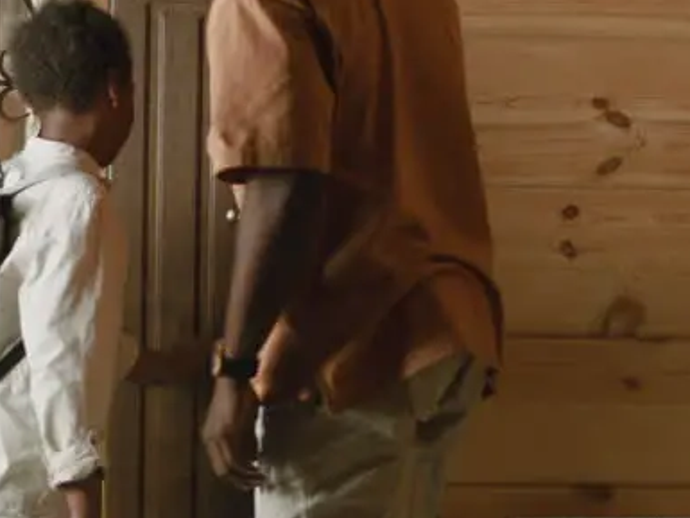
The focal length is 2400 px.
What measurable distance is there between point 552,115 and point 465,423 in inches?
30.1

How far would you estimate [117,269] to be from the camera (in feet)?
10.8

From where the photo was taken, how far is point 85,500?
3208 millimetres

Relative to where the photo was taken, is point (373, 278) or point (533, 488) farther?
point (533, 488)

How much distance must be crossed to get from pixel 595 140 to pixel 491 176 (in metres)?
0.17

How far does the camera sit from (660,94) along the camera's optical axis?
380 cm

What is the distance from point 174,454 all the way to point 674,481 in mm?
772

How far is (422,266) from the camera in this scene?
308cm

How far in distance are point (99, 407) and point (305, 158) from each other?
1.71ft

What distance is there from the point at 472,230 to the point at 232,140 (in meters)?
0.40

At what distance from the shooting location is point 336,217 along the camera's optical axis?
3.06 m

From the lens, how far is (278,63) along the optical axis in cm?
293

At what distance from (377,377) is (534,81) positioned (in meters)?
0.87

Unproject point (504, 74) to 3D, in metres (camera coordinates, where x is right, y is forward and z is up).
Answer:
(0.24, 3.75, 0.28)

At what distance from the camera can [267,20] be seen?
2.94 m

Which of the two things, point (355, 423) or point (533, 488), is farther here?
point (533, 488)

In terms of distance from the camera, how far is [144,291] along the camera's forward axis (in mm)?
3772

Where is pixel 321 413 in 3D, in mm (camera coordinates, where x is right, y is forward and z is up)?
(-29, 3033, -193)

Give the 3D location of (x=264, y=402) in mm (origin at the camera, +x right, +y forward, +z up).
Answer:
(-101, 3031, -180)

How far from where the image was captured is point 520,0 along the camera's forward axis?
3752 mm
